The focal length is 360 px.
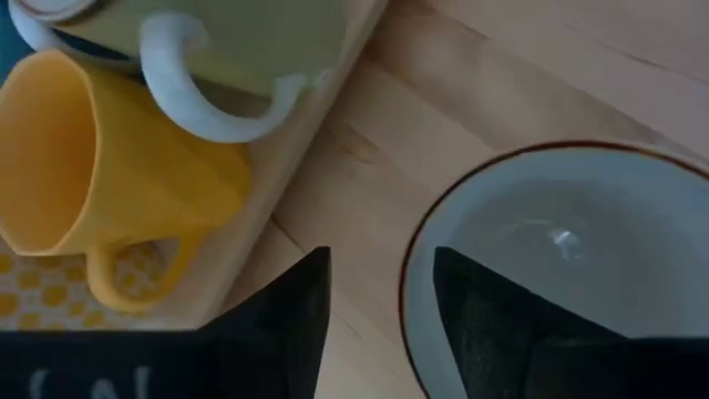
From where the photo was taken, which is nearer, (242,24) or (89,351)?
(89,351)

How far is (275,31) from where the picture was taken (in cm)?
17.5

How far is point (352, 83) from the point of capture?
0.25 m

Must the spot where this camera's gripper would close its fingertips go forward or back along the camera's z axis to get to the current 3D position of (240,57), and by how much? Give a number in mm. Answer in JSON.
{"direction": "forward", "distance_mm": 55}

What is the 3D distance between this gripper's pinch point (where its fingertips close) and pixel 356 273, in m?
0.14

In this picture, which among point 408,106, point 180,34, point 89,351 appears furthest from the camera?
point 408,106

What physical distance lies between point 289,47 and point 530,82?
13.7 centimetres

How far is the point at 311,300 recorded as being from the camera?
0.07 m

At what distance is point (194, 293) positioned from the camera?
9.70 inches

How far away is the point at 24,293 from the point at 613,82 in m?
0.32

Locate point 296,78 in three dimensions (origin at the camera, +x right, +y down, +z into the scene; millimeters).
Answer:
(-34, -70, 200)

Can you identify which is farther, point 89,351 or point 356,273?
point 356,273

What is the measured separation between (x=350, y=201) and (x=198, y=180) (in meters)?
0.10

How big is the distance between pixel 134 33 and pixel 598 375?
0.555 feet

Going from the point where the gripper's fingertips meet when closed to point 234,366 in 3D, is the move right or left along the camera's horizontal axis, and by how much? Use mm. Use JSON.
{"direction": "left", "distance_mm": 23}

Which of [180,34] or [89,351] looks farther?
[180,34]

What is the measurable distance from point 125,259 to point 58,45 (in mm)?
130

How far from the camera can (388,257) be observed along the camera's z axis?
23.6 cm

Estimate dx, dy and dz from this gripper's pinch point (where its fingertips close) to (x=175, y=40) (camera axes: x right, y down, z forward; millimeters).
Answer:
(-78, -80, 23)

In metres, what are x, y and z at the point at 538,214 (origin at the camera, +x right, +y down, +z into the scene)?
(0.093, 0.006, 0.182)

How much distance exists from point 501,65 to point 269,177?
0.510 ft

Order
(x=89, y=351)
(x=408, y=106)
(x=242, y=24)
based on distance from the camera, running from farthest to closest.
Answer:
1. (x=408, y=106)
2. (x=242, y=24)
3. (x=89, y=351)

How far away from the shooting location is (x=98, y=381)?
35 millimetres

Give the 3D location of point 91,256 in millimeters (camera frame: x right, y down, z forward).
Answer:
(-117, 23, 156)

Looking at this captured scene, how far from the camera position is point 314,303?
0.07 m

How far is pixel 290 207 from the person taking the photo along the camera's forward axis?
0.882 ft

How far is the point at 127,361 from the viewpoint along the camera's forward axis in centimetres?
3.4
